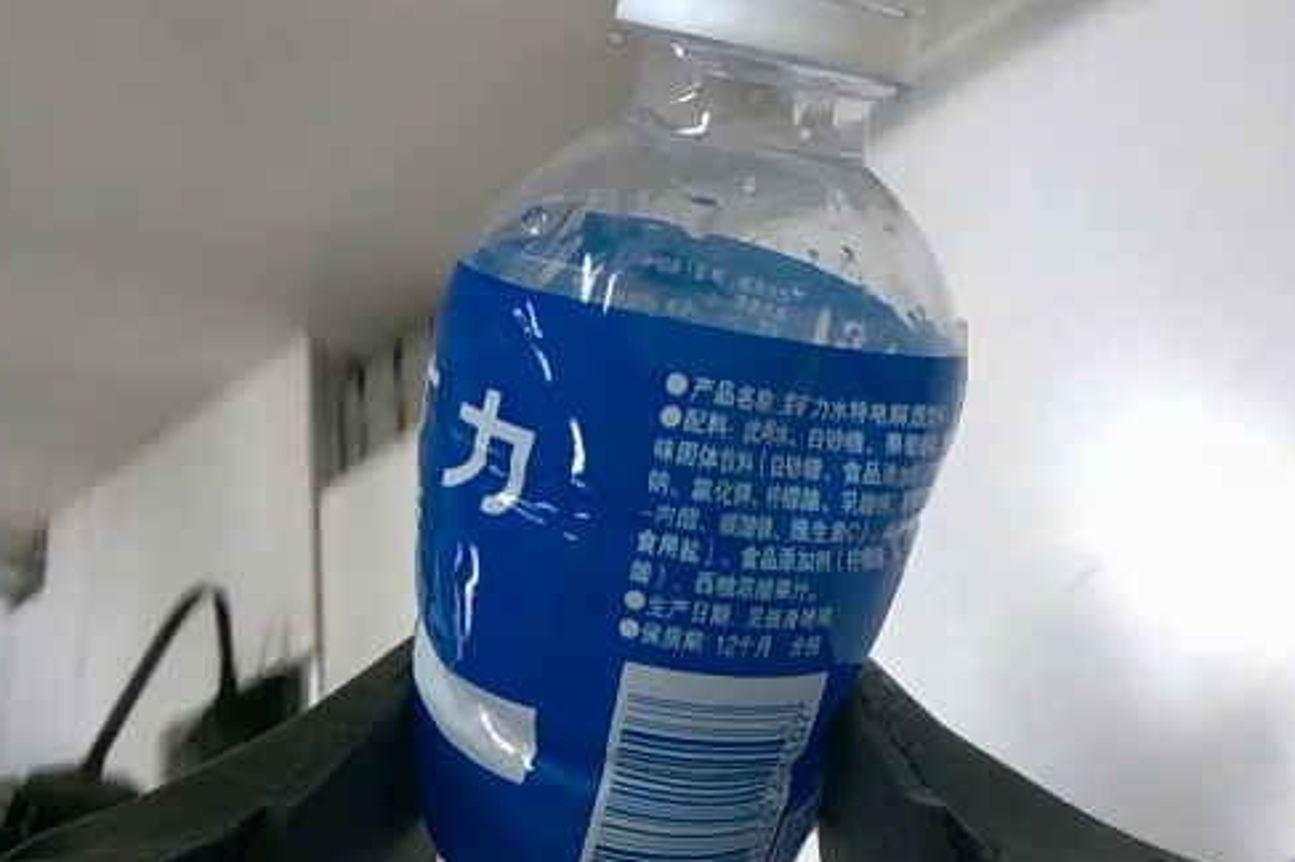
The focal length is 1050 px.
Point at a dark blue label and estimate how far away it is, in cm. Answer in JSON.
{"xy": [668, 509], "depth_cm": 9.0}
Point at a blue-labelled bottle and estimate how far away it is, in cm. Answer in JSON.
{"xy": [698, 368], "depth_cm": 8.6}
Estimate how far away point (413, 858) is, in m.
0.122
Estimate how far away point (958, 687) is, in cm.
32.5
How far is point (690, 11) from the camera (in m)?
0.092
